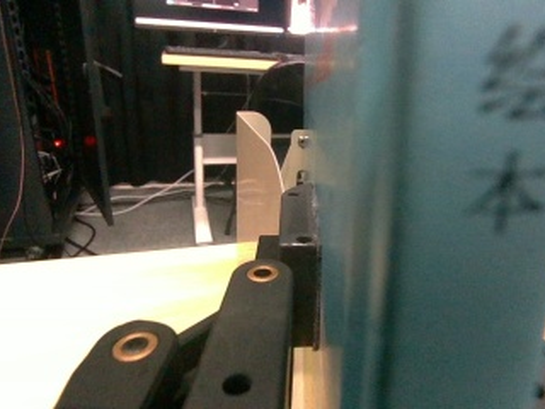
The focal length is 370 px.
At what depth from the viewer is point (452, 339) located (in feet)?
0.145

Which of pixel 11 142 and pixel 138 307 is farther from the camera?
pixel 11 142

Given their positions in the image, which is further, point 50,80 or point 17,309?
point 50,80

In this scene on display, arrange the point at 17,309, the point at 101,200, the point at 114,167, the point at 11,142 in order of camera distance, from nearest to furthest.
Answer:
the point at 17,309, the point at 11,142, the point at 101,200, the point at 114,167

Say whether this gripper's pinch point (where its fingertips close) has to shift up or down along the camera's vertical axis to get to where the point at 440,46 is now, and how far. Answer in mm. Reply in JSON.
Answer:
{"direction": "up", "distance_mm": 24}

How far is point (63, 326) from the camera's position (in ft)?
0.995

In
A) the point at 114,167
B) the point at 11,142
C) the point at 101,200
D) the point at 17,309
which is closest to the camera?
the point at 17,309

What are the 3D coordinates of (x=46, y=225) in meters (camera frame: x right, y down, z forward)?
(-0.781, 0.074, 1.331)

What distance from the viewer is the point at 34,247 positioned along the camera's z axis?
132.7 centimetres

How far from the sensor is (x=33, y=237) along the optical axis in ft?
4.290

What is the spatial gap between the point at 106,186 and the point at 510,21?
59.24 inches

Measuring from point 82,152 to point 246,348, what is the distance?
182.0 centimetres

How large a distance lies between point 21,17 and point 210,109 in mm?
813

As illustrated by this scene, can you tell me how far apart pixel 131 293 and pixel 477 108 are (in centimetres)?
35.3

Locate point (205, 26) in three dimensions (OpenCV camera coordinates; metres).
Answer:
(-0.273, -0.729, 1.530)

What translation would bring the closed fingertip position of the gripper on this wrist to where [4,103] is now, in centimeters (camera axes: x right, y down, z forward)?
(-76.1, -29.0, 96.0)

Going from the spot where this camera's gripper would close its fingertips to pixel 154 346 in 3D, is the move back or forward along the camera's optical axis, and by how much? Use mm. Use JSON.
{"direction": "back", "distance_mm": 47}

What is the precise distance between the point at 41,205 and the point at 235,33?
1.003m

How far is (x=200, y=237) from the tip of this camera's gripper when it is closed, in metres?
1.502

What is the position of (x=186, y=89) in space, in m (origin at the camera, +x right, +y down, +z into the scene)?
(-0.429, -0.579, 1.892)

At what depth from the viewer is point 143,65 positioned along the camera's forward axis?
1.811 meters

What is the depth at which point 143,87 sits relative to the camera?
1.847 m

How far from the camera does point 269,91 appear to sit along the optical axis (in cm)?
116.7

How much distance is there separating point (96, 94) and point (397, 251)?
141.7 centimetres

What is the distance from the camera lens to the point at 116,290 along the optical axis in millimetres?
347

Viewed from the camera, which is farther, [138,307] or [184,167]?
[184,167]

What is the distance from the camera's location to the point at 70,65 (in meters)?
1.531
